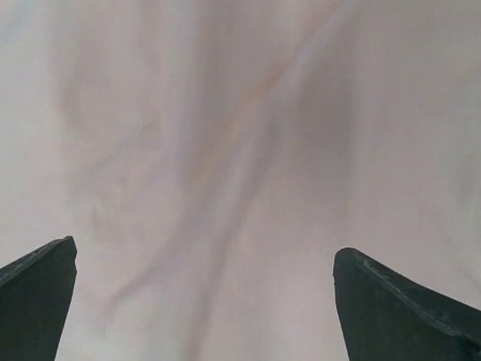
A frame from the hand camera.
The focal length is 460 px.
the cloth at (233,108) distance from fingertips	104 mm.
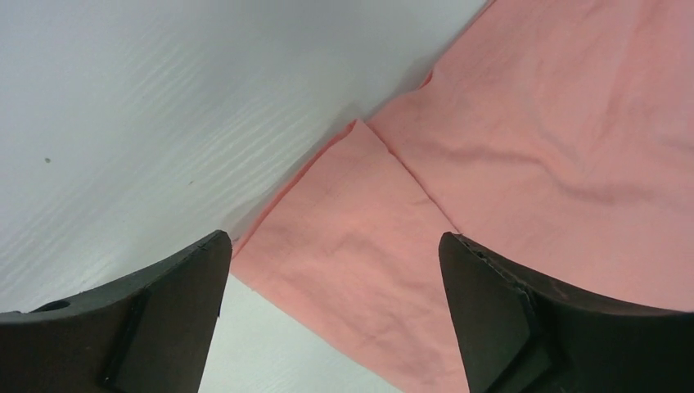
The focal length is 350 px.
the cloth at (531,155) distance from fingertips	147 mm.
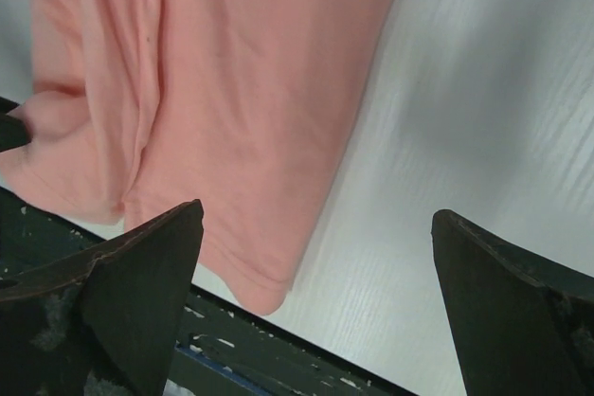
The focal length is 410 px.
the cloth at (205,40) distance from fingertips	110 mm.
